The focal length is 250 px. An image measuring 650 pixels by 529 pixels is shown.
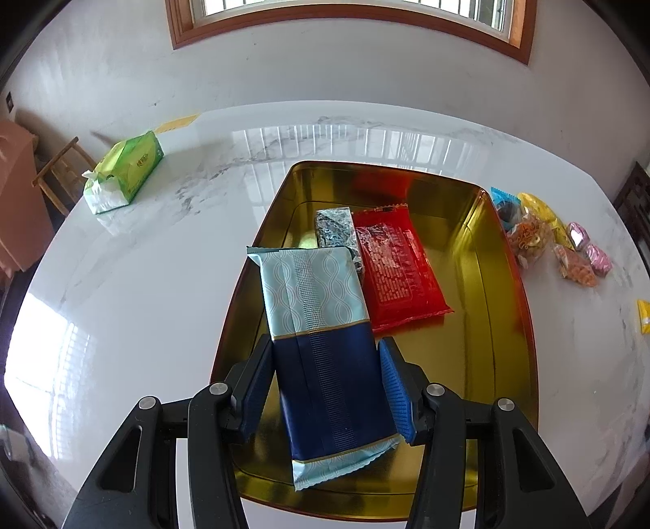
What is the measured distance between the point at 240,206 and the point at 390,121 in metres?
0.30

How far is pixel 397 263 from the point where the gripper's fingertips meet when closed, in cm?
8.6

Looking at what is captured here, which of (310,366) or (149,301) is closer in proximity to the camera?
(310,366)

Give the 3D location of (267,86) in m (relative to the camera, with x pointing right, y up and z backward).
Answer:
(-0.241, 0.786, -0.803)

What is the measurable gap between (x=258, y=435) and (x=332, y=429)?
0.06 meters

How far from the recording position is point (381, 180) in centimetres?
20.1

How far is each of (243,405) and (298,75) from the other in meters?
1.10

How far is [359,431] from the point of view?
9.5 centimetres

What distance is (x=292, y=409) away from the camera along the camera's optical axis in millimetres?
98

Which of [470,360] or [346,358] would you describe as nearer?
[346,358]

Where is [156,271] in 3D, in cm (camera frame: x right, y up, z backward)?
(-16.5, 0.4, -20.3)

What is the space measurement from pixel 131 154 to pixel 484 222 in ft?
1.50

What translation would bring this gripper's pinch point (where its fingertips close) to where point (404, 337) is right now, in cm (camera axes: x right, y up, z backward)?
(5.5, -0.8, -3.5)

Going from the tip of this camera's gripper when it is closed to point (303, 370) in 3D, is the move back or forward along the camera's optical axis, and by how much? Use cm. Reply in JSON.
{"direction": "back", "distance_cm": 2.4}

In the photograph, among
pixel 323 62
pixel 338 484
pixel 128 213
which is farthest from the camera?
pixel 323 62

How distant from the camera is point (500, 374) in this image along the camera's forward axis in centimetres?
13.3

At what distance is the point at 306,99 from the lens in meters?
0.86

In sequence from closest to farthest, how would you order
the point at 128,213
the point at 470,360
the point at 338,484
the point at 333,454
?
the point at 333,454 < the point at 338,484 < the point at 470,360 < the point at 128,213

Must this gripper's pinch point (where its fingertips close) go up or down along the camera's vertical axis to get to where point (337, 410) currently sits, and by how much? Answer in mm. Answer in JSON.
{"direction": "down", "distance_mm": 25}

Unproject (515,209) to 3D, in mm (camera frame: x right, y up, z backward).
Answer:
(212, 74, -212)

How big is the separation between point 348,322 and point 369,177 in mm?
138

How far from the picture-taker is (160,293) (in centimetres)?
19.0

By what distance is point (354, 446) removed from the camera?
92 mm

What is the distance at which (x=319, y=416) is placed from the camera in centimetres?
9.7

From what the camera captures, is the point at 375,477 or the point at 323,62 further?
the point at 323,62

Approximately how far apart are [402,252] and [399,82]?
986 millimetres

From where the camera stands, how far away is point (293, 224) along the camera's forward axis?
0.675ft
